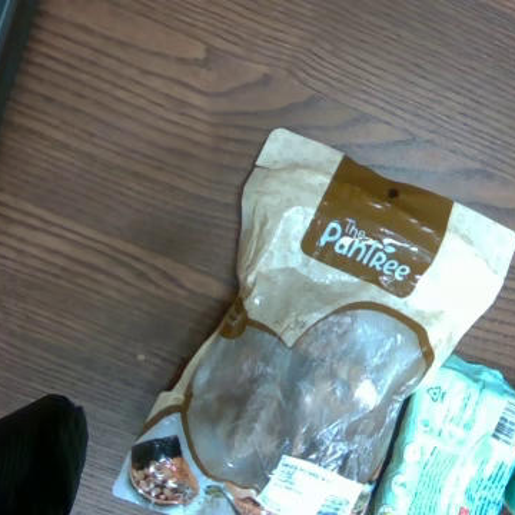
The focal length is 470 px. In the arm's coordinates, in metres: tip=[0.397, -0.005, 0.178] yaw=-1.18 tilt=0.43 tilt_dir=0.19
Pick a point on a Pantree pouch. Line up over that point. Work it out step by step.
Pantree pouch: at (371, 262)
Going straight down, the gripper lands at: (275, 313)
Offset right in the picture ~ 0.052 m
Offset up in the picture ~ 0.026 m
Picture right, in the arm's axes = (cos(yaw), sin(yaw)) = (cos(-1.18), sin(-1.18)) = (0.381, -0.925)
Picture up, in the arm's axes = (-sin(yaw), cos(yaw)) = (0.925, 0.381)
Move = offset right * picture right + offset up * picture up = 0.052 * (0.381, -0.925) + 0.026 * (0.925, 0.381) = (0.044, -0.038) m
Goal = tip + move = (0.397, -0.005) + (0.044, -0.038) = (0.441, -0.043) m
Distance to move = sqrt(0.044**2 + (-0.038)**2) = 0.058 m
Lined up to begin with (within 0.02 m)? 0.058 >= 0.02, so no
